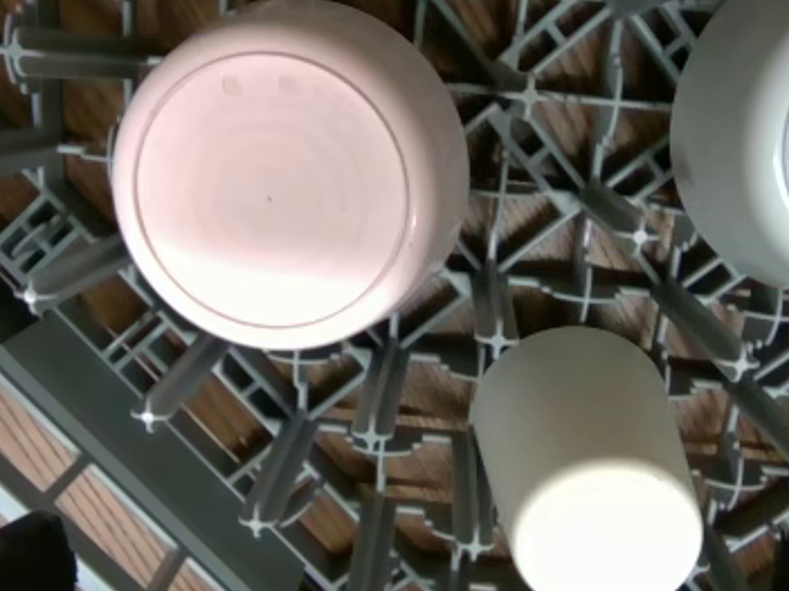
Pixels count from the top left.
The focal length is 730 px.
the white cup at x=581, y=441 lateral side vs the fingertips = right
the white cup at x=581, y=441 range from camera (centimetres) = 22
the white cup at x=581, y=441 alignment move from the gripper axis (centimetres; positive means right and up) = [5, -6]
